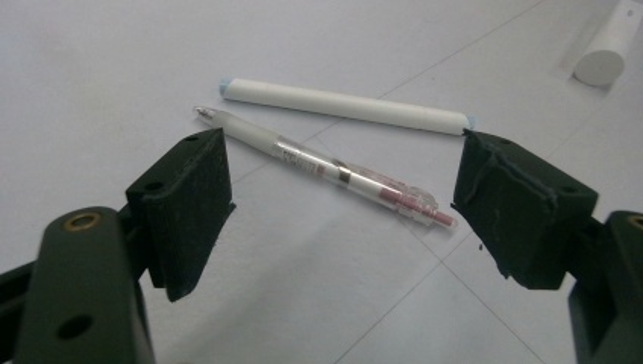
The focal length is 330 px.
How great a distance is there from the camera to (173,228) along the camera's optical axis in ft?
0.246

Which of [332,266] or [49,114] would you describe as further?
[49,114]

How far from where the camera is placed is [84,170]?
16.4 cm

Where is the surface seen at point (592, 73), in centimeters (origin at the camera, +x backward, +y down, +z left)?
(-21.3, -7.1, -17.7)

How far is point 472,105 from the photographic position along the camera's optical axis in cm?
20.4

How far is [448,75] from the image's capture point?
0.218 meters

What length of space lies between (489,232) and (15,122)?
23.5 cm

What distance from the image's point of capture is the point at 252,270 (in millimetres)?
142

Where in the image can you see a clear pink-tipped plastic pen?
(326, 169)

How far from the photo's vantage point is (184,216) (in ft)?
0.260

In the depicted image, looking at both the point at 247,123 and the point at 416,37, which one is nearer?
the point at 247,123

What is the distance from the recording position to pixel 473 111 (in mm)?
201

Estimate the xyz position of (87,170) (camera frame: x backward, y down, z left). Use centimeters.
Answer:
(-16.4, -0.6, 11.8)

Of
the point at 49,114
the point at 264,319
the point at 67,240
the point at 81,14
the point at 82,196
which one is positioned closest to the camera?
the point at 67,240

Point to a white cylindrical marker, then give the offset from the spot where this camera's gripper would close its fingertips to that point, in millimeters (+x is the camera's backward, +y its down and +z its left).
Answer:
(345, 103), offset (-80, -40, -9)

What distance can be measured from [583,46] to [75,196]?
34.3cm

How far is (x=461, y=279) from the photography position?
145 mm

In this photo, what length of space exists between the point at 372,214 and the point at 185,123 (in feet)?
0.376

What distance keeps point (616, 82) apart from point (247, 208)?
0.258 metres
